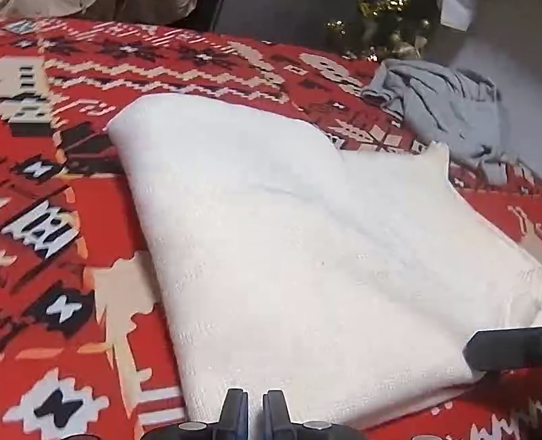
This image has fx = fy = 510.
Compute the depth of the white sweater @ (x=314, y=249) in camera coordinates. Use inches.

~9.1 inches

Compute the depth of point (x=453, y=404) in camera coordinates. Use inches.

~8.7 inches

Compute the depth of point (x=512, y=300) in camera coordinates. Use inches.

~11.4 inches

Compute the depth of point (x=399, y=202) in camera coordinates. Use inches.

~13.1 inches

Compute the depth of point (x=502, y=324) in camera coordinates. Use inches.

~10.8 inches

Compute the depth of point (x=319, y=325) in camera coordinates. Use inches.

~7.8 inches

